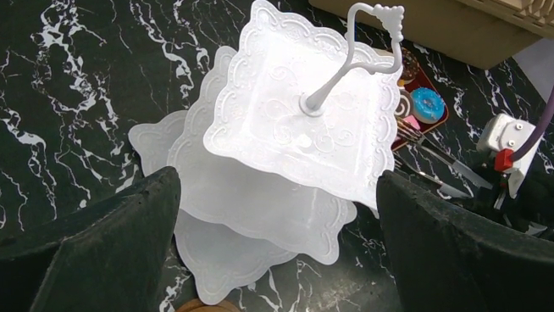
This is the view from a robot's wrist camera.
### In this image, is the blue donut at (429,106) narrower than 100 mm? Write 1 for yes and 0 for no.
1

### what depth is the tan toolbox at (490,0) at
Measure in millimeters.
571 mm

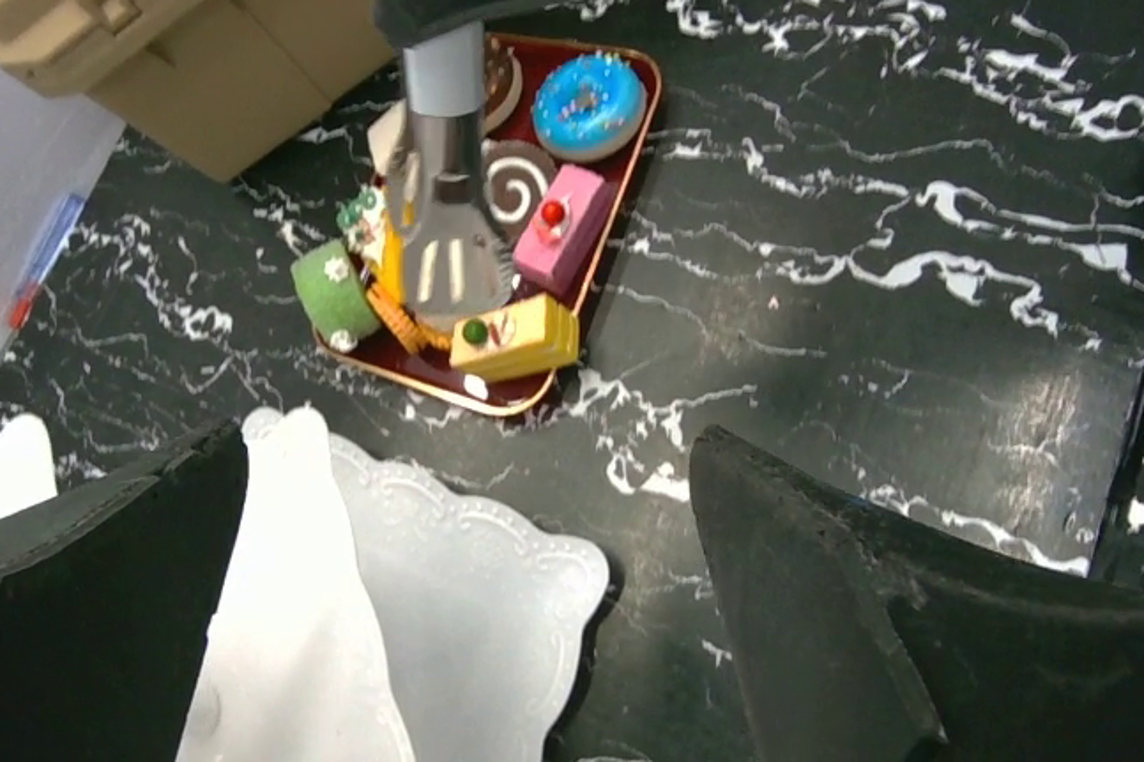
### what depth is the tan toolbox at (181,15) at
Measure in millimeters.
417 mm

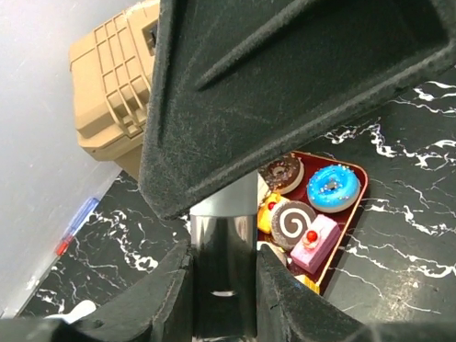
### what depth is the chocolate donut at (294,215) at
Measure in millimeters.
507 mm

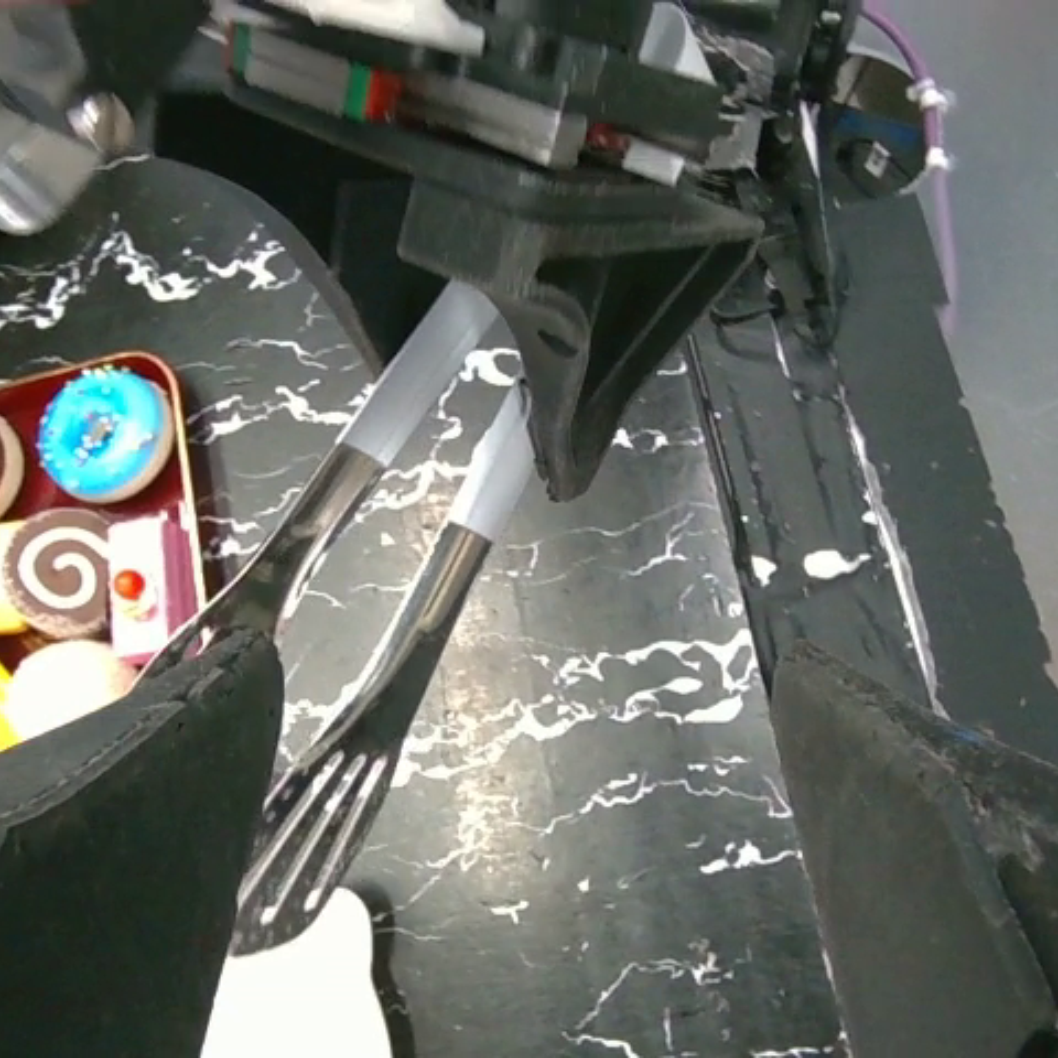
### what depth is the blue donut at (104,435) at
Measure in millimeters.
472 mm

